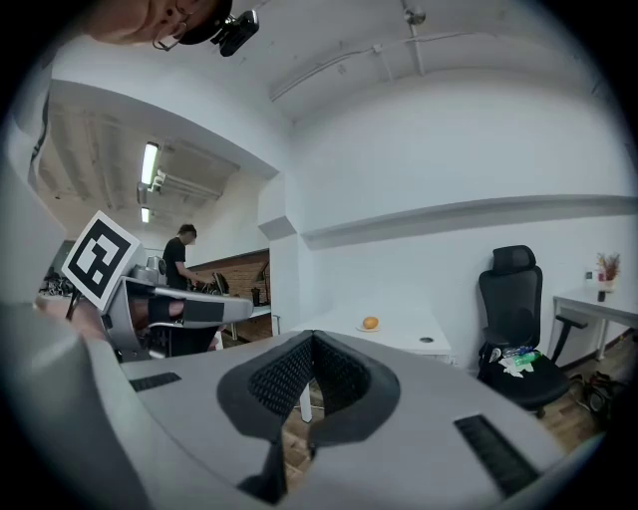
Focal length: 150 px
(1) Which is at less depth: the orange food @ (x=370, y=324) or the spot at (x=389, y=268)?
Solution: orange food @ (x=370, y=324)
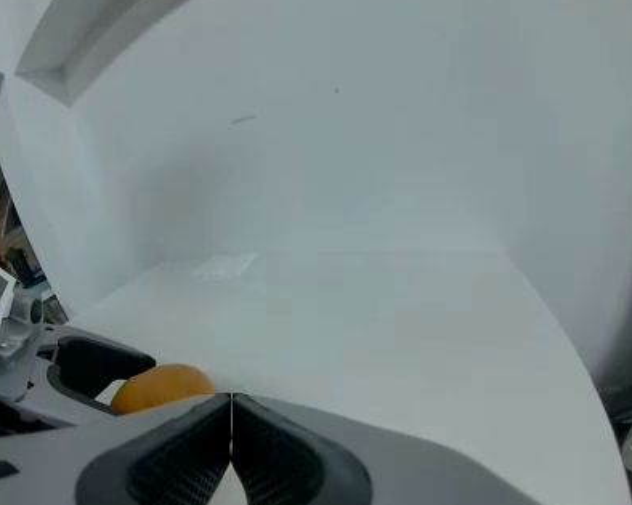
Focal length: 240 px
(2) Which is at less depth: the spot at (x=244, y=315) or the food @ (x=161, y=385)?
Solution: food @ (x=161, y=385)
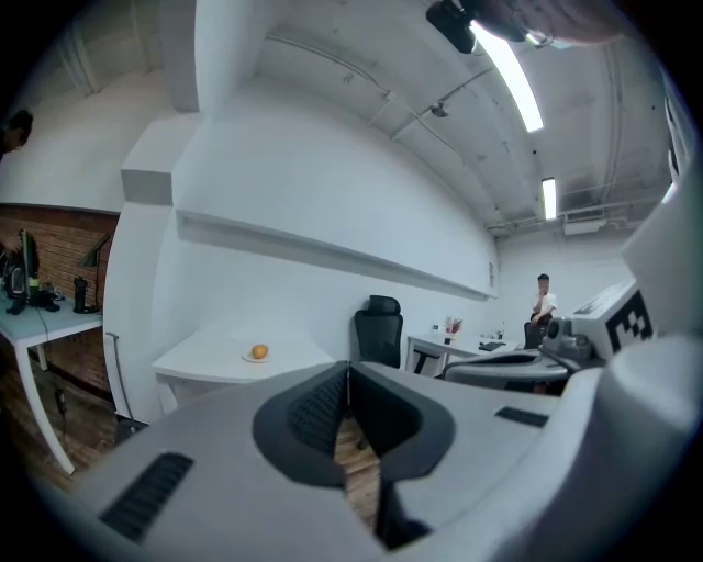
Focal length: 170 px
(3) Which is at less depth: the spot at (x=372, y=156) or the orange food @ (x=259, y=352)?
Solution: orange food @ (x=259, y=352)
